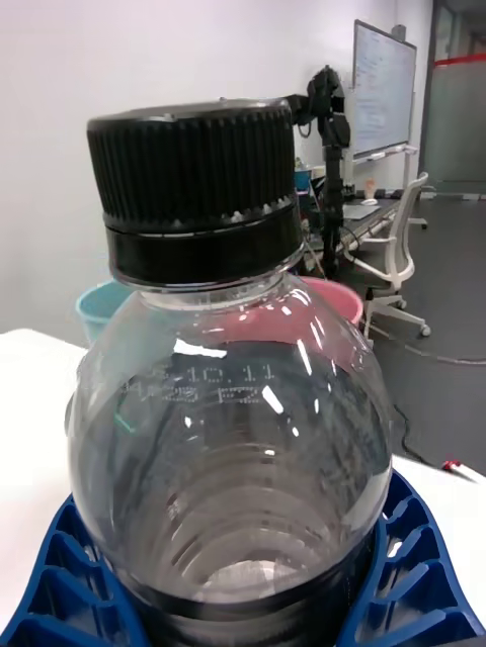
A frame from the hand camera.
The z-distance from the camera to the spot at pixel (x=65, y=63) is 1.43 m.
Relative to the camera, the spot at pixel (x=60, y=483) sits at a depth of 0.50 m.
From the camera's viewpoint, the farther of the spot at pixel (x=324, y=200) and the spot at pixel (x=459, y=41) is the spot at pixel (x=459, y=41).
